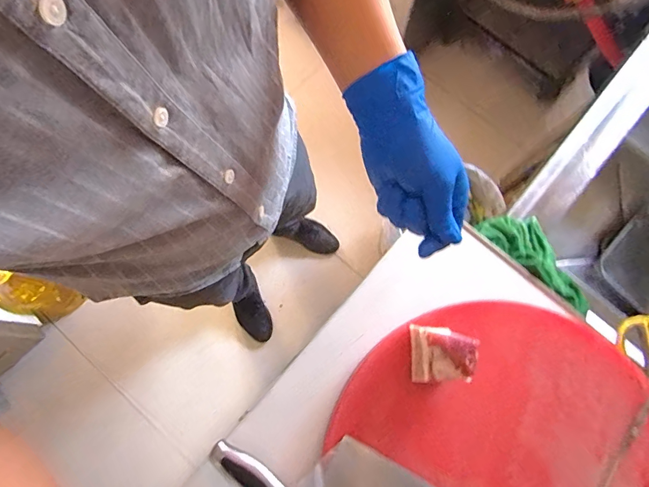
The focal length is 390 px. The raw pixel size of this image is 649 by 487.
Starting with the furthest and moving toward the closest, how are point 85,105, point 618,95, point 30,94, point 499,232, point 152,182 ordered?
point 618,95, point 499,232, point 152,182, point 85,105, point 30,94

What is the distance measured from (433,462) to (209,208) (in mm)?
361

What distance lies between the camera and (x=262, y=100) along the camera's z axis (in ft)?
1.01

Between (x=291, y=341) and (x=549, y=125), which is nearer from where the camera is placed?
(x=291, y=341)

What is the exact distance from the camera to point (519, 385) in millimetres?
453

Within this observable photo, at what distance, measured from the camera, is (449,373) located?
1.341ft

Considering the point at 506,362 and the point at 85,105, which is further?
the point at 506,362

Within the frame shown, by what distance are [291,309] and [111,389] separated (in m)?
0.64

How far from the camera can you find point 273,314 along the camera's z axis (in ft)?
4.39

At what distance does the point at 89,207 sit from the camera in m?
0.22

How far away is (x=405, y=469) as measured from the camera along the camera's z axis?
0.42m

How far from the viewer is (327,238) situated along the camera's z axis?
1389mm

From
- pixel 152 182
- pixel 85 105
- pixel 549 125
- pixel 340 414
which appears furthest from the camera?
pixel 549 125

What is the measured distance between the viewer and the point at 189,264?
36.0 centimetres

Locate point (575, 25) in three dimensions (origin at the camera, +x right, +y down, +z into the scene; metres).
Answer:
(0.895, -0.776, 1.377)

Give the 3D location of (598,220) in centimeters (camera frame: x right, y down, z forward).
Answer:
(62.3, -5.2, 87.8)

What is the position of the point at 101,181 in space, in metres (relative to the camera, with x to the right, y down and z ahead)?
(-0.127, -0.035, 0.221)

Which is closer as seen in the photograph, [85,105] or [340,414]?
[85,105]

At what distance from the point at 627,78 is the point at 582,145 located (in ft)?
0.59

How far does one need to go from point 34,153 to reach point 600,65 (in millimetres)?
1694

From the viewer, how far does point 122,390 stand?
50.57 inches

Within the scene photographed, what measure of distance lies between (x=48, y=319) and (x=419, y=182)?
4.646 ft

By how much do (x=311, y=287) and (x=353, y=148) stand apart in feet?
1.73
